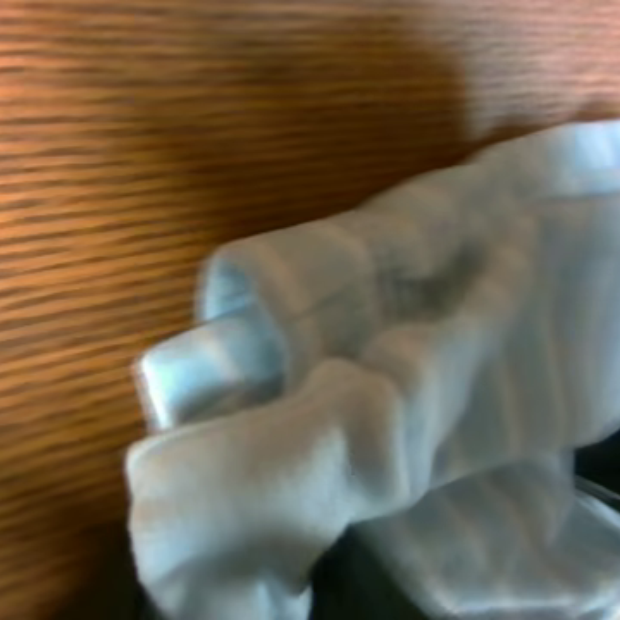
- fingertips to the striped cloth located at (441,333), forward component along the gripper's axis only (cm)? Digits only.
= 1.6
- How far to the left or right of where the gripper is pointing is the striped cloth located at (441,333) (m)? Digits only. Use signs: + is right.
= 0.035
